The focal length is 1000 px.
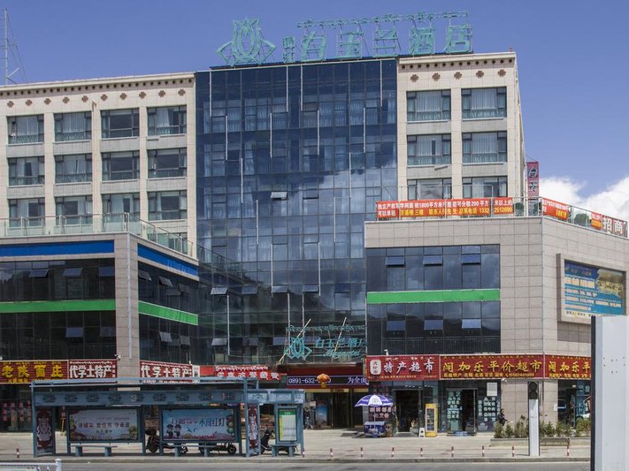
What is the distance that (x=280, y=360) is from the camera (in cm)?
7375

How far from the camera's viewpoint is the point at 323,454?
4375 centimetres

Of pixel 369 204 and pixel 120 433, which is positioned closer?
pixel 120 433

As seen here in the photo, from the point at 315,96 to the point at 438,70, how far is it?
9.50 metres

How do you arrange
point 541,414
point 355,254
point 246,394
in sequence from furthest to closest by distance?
point 355,254, point 541,414, point 246,394

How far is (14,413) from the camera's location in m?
63.6

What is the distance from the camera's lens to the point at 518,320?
61213 millimetres

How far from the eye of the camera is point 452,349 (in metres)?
61.7

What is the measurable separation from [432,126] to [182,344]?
80.6 ft

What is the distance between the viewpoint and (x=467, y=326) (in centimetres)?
6175

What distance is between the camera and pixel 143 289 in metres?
64.9

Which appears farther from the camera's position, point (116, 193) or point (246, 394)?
point (116, 193)

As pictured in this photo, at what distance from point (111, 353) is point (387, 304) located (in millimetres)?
17455

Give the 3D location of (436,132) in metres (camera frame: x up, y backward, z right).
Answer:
(7.76, -74.87, 9.16)

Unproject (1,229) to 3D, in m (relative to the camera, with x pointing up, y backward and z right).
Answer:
(0.40, -64.20, -20.14)

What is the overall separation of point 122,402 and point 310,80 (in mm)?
38938

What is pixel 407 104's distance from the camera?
75.4 meters

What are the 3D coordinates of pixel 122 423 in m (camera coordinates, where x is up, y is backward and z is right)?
(-8.30, -43.97, -8.45)

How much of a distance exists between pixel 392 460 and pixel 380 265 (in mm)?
23607

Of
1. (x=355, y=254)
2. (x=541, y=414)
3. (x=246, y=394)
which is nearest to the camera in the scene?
(x=246, y=394)

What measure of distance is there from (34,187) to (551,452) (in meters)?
50.9

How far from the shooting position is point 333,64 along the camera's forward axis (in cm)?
7637

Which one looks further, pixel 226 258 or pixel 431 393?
pixel 226 258
